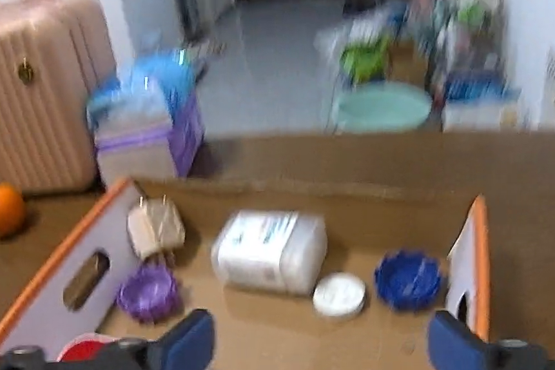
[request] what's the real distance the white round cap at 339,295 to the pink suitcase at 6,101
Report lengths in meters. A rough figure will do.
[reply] About 0.44 meters.
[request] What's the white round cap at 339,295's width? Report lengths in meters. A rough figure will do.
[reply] About 0.05 meters.
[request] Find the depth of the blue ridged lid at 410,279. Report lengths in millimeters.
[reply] About 373 millimeters.
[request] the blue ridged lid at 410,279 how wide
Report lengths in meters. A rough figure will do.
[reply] About 0.06 meters.
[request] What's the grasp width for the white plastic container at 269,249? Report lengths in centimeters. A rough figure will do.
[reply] About 9 centimeters.
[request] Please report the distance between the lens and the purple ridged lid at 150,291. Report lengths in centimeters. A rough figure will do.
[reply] About 39 centimeters.
